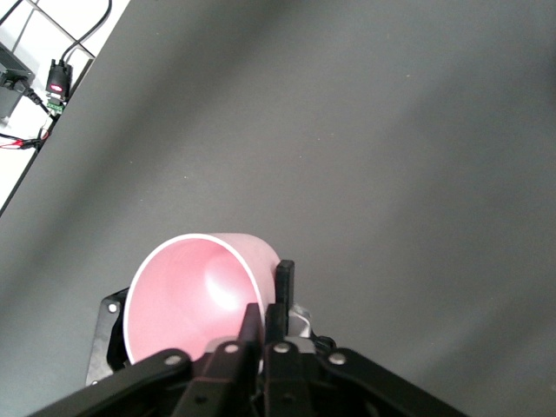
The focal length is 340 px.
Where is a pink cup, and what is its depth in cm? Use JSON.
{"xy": [192, 288], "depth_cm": 21.0}
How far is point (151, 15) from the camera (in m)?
0.537
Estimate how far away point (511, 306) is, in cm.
59.2
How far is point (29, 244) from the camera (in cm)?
69.7
